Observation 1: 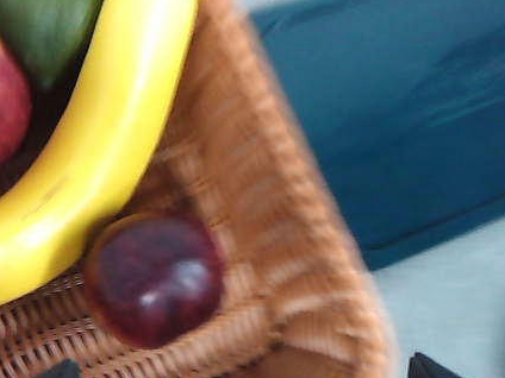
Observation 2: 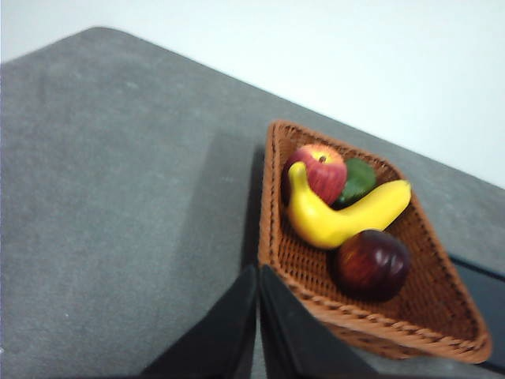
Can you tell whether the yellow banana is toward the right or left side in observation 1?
left

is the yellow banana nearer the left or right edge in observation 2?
right

